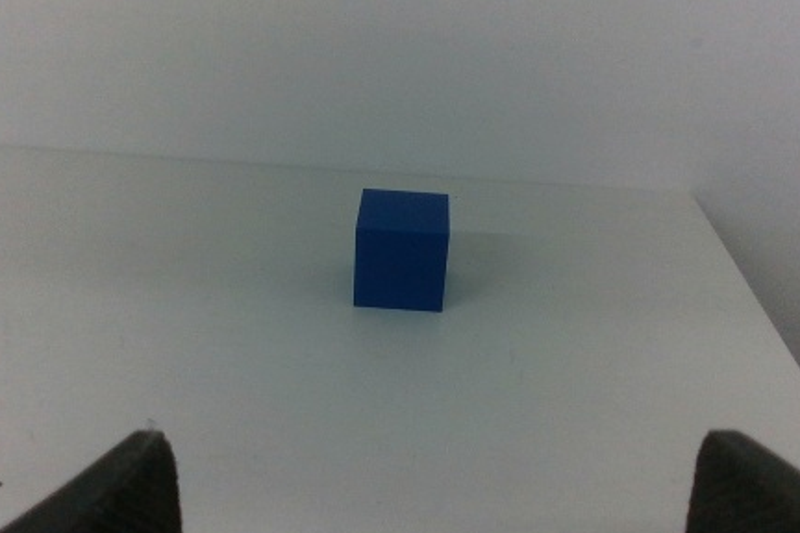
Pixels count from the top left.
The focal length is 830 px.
Q1. Planning a pinch grasp on the blue cube: how wide is it? Write numbers in words.
A1. fifty-one millimetres

Q2. Need depth of the blue cube from the camera. Write numbers in words.
A2. four hundred fifty-six millimetres

